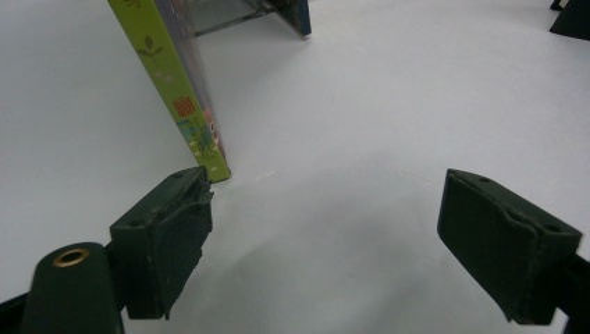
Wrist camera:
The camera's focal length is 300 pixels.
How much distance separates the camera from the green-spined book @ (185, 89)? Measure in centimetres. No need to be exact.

Roughly 9cm from the viewpoint.

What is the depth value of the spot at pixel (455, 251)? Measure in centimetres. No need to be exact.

I'd estimate 9cm.

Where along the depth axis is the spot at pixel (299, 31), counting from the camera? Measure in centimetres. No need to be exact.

It's roughly 20cm from the lens.

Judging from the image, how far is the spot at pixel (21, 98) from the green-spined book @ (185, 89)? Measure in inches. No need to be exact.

About 6in apart.

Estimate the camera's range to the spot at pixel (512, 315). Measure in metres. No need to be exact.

About 0.07m.

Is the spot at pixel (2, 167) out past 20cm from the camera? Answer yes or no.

No

